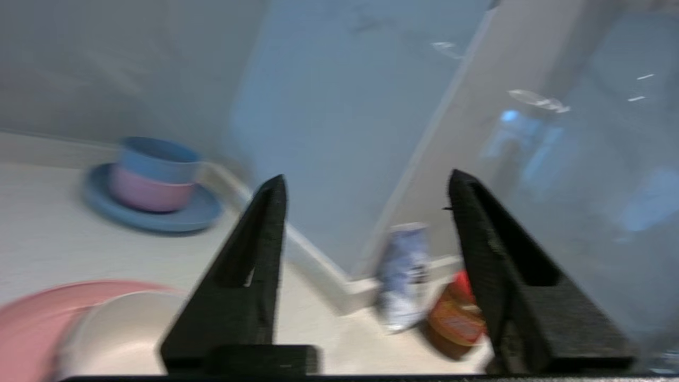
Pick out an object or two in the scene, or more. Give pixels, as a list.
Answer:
- pink plate [26,318]
- blue saucer [197,214]
- pink cup [150,194]
- bluish packet [403,276]
- white bowl [112,328]

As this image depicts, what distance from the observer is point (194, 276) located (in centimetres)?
41.4

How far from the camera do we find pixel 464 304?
46.6 cm

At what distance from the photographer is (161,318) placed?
1.034 feet

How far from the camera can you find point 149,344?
11.92 inches
